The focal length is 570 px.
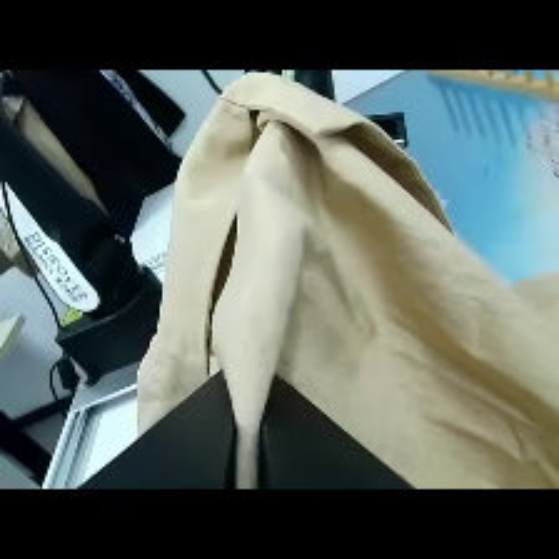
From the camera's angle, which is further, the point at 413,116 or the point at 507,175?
the point at 413,116

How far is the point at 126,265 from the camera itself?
0.715 meters

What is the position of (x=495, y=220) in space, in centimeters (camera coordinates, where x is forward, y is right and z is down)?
(58.4, 25.8, -9.1)

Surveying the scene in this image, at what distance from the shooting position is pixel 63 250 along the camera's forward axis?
2.137 ft

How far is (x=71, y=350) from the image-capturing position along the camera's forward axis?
0.725 m

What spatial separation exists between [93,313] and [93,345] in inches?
1.90

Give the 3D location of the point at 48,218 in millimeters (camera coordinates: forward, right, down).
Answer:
(635, -215, -101)

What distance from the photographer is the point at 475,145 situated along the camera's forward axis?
0.708 metres

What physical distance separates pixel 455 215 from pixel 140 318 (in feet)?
1.268

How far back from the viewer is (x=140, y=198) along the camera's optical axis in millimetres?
1244

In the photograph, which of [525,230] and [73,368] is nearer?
[525,230]

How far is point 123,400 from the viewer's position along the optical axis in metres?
0.704

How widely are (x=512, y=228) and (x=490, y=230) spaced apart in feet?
0.071

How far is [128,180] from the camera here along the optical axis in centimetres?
121.4

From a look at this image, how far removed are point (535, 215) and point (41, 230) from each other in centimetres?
51.3

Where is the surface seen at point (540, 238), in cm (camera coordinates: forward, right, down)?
(53.1, 27.6, -6.6)

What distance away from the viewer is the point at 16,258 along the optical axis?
49.75 inches

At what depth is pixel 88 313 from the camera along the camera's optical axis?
703 mm

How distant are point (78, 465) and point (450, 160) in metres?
0.579

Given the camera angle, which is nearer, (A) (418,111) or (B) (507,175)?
(B) (507,175)

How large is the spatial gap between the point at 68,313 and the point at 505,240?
1.730ft
